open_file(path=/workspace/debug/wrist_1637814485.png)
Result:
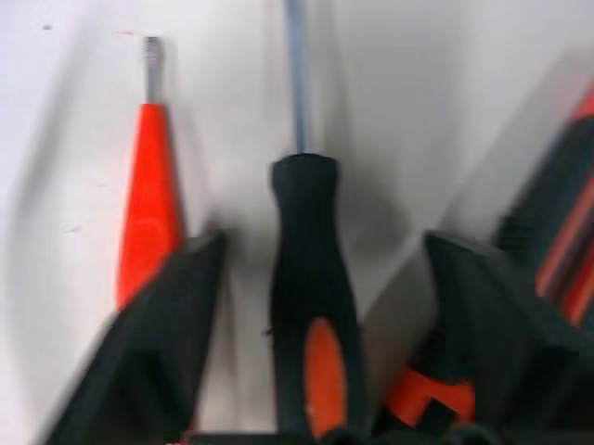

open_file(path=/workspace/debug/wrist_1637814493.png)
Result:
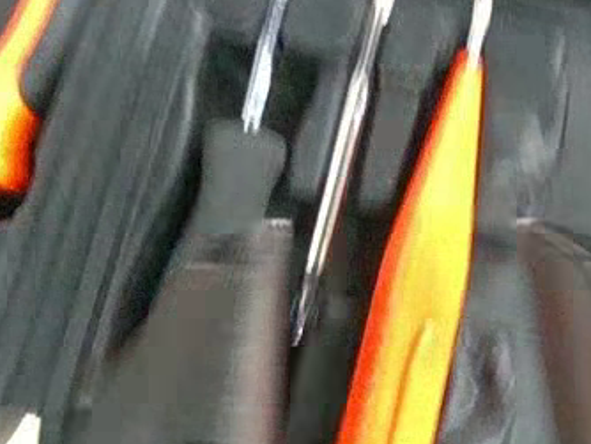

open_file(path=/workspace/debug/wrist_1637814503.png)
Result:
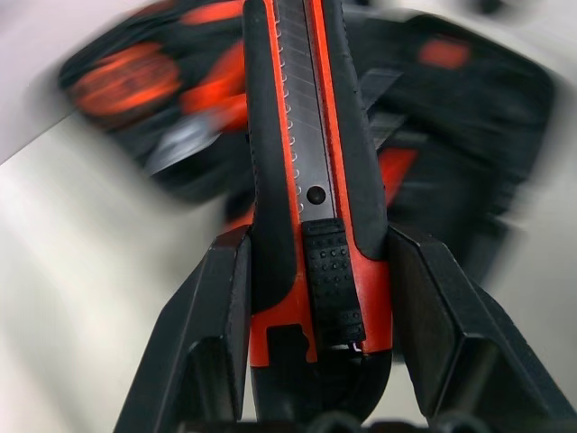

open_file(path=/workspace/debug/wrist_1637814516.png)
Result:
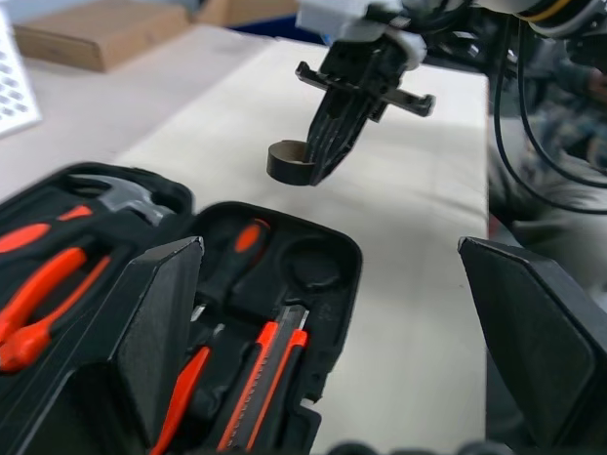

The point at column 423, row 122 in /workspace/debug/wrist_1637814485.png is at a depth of 11 cm.
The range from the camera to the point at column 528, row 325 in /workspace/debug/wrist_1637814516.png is 7 cm.
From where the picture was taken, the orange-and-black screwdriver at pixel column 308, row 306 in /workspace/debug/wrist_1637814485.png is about 9 cm away.
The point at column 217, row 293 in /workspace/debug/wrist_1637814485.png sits 10 cm from the camera.
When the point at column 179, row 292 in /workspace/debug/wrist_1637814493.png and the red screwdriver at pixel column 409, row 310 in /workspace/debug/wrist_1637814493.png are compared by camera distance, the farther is the red screwdriver at pixel column 409, row 310 in /workspace/debug/wrist_1637814493.png.
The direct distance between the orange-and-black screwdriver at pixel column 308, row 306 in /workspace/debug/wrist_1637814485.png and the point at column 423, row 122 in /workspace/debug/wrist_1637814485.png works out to 6 cm.
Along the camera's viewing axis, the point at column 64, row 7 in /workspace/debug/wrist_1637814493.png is 15 cm out.
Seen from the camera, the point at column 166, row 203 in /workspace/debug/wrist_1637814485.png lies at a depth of 10 cm.
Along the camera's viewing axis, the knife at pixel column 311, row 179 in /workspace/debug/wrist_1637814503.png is 10 cm out.
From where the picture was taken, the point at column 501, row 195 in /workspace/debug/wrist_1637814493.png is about 15 cm away.
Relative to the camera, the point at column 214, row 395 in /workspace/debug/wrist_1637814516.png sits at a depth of 21 cm.
